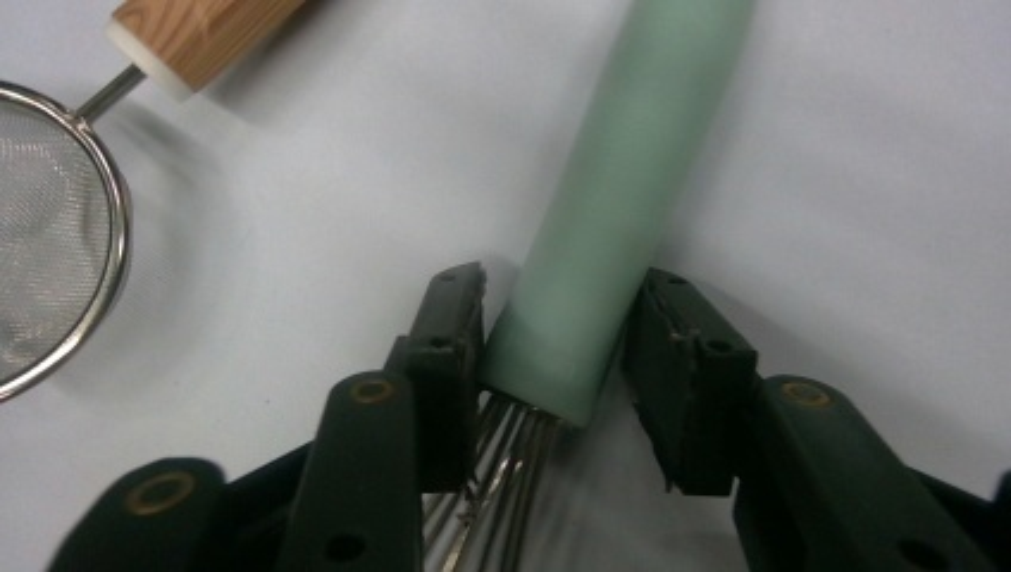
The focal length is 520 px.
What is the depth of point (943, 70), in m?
0.113
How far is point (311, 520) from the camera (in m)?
0.050
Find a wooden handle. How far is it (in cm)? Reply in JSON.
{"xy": [199, 34], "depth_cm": 10.9}
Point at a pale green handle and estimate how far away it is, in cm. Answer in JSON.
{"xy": [678, 41], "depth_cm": 10.4}
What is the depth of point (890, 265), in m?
0.108
